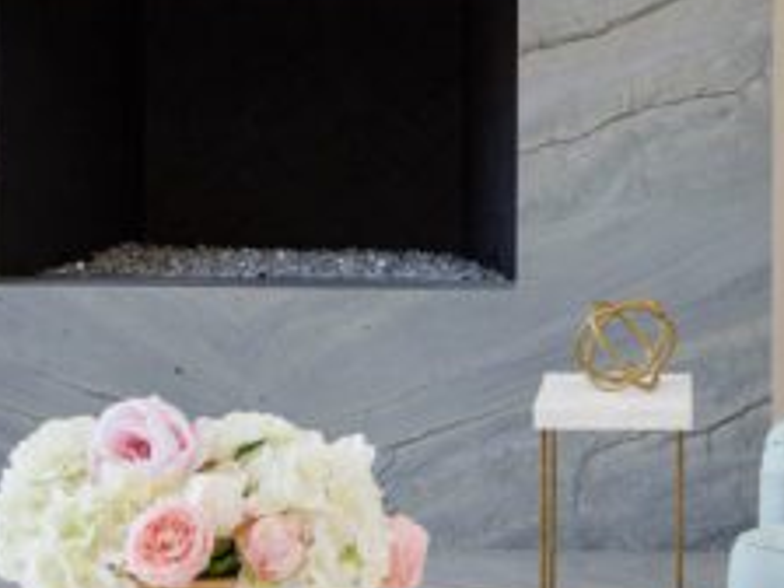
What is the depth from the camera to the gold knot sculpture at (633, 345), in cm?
461.3
